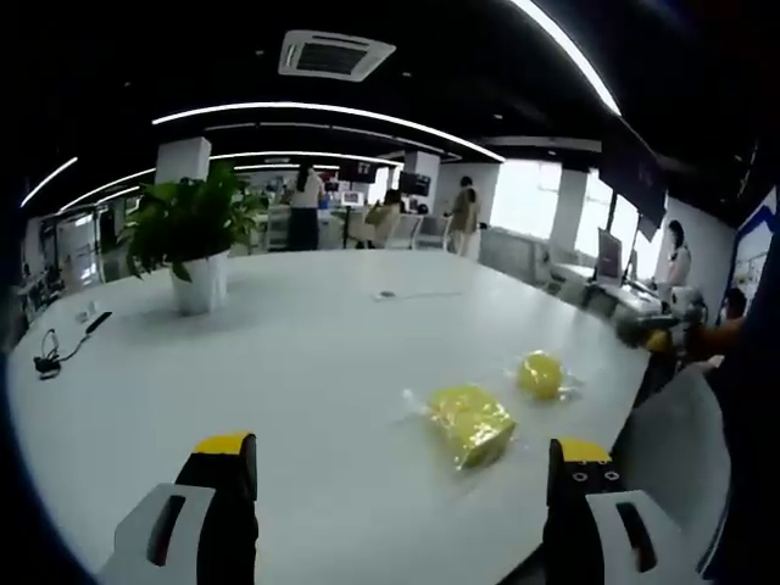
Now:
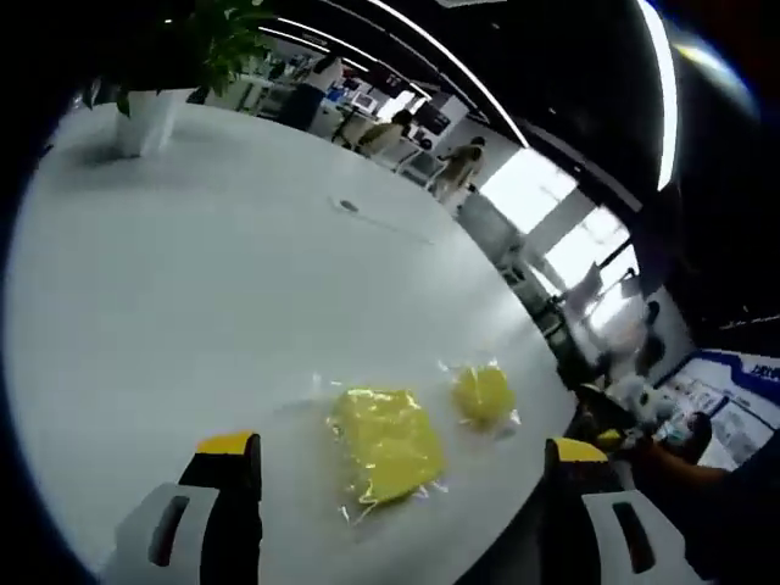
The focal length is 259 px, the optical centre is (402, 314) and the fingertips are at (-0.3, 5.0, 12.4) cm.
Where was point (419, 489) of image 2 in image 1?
[507, 450]
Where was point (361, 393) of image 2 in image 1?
[443, 391]
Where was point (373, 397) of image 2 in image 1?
[453, 393]
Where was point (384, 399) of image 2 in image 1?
[459, 391]
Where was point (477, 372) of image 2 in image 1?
[527, 362]
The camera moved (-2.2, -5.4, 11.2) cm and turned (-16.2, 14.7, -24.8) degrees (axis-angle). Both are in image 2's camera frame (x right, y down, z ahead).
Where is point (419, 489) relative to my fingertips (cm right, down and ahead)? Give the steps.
Match in image 1: (507, 450)
Lens distortion: noticeable, but triangulation still works here
With the camera's turn undone = (507, 450) rotated by (16.2, -14.7, 24.8) degrees = (388, 378)
Disparity in y = 378 - 489 = -111 px
Pixels from centre = 378 - 314 = 64 px
Depth = (focal length * move down - pixels from centre * move ahead) / disparity = (259 * (-5.4) - 64 * 11.2) / (-111) = (-1398.6 - 716.8) / (-111) = -2115.4 / (-111) = 19.1 cm
Right of the camera: about 1.5 cm
Down from the camera: about 15.6 cm
Offset = (right, down, depth) - fingertips = (1.5, 15.6, 19.1) - (-0.3, 5.0, 12.4) = (1.8, 10.6, 6.7) cm
Would the fingertips close on that exact spot? no
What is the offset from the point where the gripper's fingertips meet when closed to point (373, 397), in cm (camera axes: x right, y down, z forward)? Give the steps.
Match in image 1: (453, 393)
Lens distortion: small
With the camera's turn undone = (453, 393) rotated by (16.2, -14.7, 24.8) degrees = (366, 318)
Disparity in y = 318 - 397 = -79 px
Pixels from centre = 318 - 314 = 4 px
Depth = (focal length * move down - pixels from centre * move ahead) / disparity = (259 * (-5.4) - 4 * 11.2) / (-79) = (-1398.6 - 44.8) / (-79) = -1443.4 / (-79) = 18.3 cm
Right of the camera: about -2.1 cm
Down from the camera: about 6.1 cm
Offset = (right, down, depth) - fingertips = (-2.1, 6.1, 18.3) - (-0.3, 5.0, 12.4) = (-1.8, 1.1, 5.9) cm
Would the fingertips close on that exact spot? no
